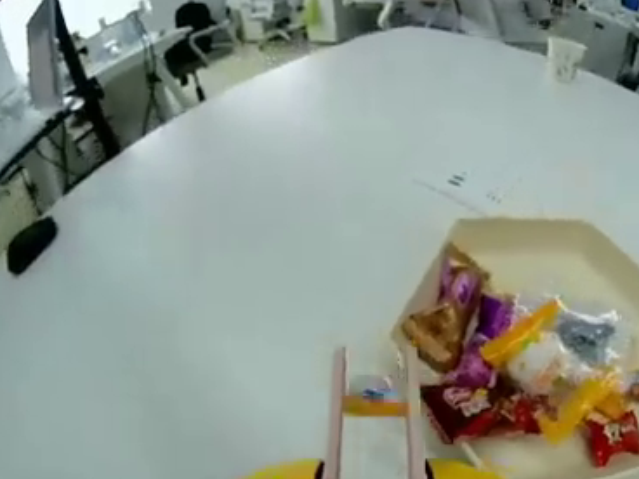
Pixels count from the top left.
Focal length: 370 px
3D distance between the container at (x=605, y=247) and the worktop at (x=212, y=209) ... 363 mm
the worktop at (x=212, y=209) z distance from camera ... 372 mm
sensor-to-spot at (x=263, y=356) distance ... 241 mm
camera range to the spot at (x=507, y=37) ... 1402 mm
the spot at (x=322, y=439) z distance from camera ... 193 mm
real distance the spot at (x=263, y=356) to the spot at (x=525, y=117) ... 449 mm
